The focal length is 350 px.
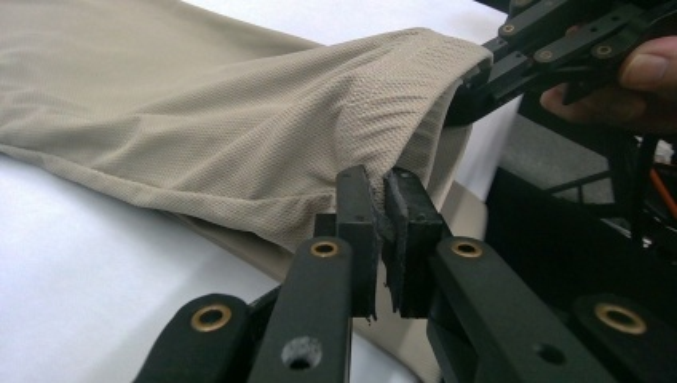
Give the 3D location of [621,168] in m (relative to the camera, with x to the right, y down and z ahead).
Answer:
(0.613, -0.051, 0.743)

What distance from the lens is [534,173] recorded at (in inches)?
45.94

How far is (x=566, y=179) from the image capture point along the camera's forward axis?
1.17 meters

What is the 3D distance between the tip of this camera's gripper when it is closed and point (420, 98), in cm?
4.1

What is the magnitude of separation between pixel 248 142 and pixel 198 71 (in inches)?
4.17

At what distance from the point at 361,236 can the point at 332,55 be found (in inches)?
5.09

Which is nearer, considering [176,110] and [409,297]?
[409,297]

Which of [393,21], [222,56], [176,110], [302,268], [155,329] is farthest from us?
[393,21]

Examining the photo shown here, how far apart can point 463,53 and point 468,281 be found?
120 mm

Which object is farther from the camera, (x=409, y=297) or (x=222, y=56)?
(x=222, y=56)

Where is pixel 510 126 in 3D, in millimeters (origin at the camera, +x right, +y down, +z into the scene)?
(136, -51, 273)

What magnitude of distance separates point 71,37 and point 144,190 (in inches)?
6.12

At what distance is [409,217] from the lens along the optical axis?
7.9cm

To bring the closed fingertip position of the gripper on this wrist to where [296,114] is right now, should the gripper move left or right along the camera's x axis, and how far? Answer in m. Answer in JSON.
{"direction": "left", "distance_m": 0.028}

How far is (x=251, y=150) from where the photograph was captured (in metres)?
0.16

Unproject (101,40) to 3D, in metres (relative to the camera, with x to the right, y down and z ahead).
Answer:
(-0.163, -0.104, 0.236)

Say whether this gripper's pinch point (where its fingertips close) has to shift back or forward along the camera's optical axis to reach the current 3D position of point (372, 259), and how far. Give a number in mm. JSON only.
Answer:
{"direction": "back", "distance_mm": 32}

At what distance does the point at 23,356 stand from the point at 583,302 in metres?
0.17

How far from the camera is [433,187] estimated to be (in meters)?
0.17

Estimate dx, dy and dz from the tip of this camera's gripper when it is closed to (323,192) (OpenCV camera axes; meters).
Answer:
(-0.016, -0.002, 0.039)

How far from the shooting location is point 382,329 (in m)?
0.15

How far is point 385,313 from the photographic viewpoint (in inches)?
6.19

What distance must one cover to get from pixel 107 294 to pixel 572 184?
1.27 m

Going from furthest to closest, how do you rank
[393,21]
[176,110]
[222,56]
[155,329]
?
[393,21] > [222,56] > [176,110] > [155,329]

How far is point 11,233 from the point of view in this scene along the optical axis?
144 mm

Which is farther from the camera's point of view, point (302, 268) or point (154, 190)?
point (154, 190)

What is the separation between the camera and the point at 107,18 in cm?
25.6
